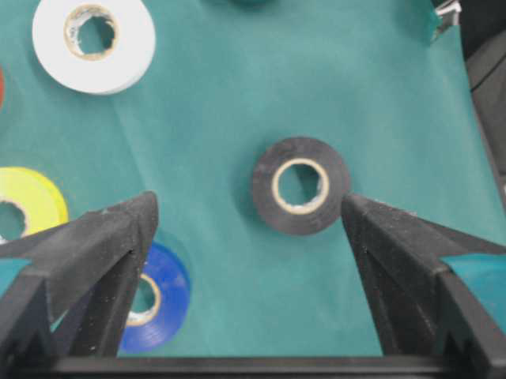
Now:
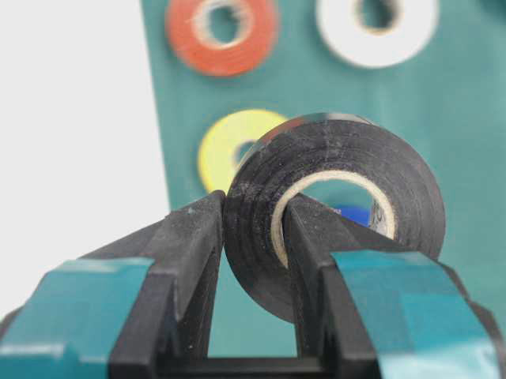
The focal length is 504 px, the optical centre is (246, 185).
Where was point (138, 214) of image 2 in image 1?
out of view
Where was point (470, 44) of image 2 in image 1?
[204, 45]
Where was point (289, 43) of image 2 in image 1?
[20, 88]
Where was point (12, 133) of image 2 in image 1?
out of view
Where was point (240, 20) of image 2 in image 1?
out of view
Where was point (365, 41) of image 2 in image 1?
[85, 69]
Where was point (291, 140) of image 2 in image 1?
moved
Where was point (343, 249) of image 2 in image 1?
on the gripper
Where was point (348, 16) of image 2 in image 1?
[61, 48]
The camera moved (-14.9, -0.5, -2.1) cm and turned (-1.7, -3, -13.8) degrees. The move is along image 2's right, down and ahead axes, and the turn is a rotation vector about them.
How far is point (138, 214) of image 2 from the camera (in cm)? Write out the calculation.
Same point in image 1: out of view, so can't triangulate
Estimated depth ≈ 38.8 cm
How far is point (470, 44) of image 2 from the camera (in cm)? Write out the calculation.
Same point in image 1: (204, 45)
Lens distortion: small
With the camera's turn undone = (204, 45) rotated by (1.7, 3, 13.8) degrees = (267, 26)
Parallax in x = 267 - 470 = -203 px
Pixels from centre = 267 - 246 = 21 px
Depth = (focal length · move right - pixels from centre · move ahead) / parallax = (504 · (-14.9) - 21 · (-2.1)) / (-203) = (-7509.6 - (-44.1)) / (-203) = -7465.5 / (-203) = 36.8 cm
